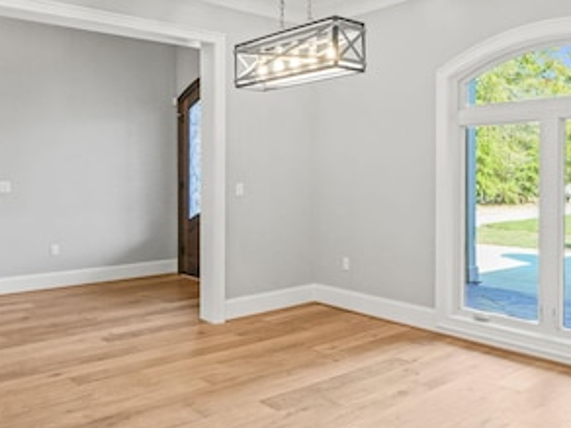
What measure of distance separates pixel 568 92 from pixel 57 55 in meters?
5.55

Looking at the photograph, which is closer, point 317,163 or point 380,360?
point 380,360

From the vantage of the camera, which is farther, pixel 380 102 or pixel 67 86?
pixel 67 86

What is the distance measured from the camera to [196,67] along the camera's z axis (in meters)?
7.35

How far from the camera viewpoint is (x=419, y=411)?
3.26 m

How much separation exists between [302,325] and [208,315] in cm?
87

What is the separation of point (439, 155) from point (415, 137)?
0.31 metres

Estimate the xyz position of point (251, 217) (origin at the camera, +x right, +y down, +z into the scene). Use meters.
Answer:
(-0.31, 0.02, 5.43)

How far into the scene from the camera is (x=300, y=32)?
2798 millimetres

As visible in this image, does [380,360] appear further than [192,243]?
No

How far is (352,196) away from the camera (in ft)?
17.9

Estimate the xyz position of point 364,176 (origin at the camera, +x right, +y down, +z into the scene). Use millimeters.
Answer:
(750, -356, 5341)

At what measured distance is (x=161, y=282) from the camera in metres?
7.24

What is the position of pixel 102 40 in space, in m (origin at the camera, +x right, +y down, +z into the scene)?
(-2.23, -2.15, 7.11)

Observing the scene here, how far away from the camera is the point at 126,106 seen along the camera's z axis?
736cm

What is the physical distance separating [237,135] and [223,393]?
2.48m

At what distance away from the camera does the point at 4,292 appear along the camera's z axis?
21.3 ft

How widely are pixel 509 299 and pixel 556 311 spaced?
0.42m

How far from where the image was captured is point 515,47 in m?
4.14

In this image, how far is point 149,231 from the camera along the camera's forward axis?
7.65 m

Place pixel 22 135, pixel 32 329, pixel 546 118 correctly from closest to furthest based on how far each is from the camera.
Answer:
pixel 546 118
pixel 32 329
pixel 22 135

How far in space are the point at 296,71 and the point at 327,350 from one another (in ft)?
7.57

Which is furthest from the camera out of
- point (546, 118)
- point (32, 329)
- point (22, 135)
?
point (22, 135)
